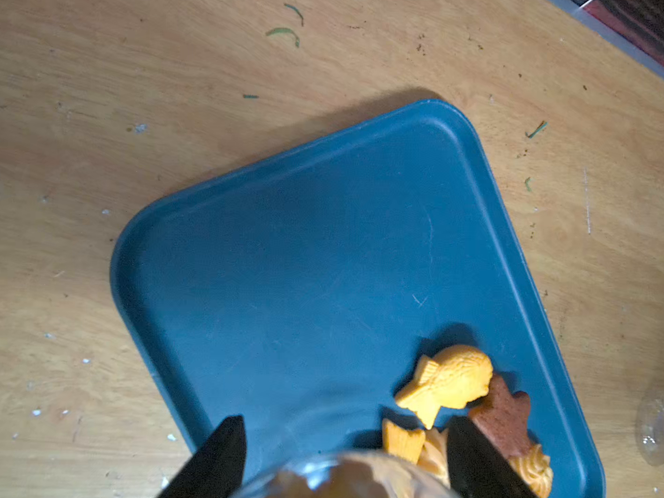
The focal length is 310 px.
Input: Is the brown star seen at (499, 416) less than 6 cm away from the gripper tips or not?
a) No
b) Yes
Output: a
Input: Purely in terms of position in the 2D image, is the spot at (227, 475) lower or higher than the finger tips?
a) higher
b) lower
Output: b
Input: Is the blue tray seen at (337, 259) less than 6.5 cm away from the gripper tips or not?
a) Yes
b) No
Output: b
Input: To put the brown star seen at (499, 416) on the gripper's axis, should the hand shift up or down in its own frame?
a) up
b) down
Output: b
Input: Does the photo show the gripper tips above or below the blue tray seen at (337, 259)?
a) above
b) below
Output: b
